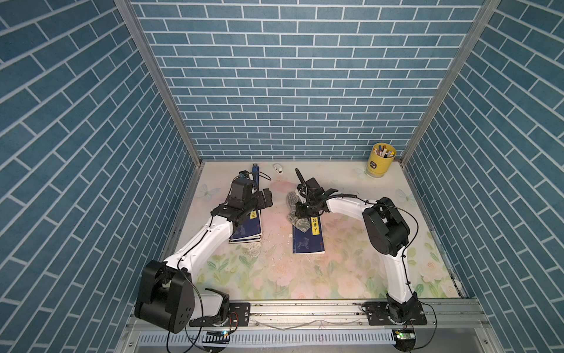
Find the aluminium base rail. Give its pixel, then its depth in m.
(298, 327), 0.730 m
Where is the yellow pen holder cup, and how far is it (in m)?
(380, 162), 1.087 m
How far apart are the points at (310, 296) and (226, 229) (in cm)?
44.8
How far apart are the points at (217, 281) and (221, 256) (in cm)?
9.9
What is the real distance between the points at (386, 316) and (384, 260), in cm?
29.8
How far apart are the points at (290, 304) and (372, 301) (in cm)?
30.5
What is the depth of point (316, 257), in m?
0.88
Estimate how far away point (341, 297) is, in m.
0.80
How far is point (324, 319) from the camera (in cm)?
74.7
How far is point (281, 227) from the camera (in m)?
0.97
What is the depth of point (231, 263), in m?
0.87
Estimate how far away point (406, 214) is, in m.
0.55
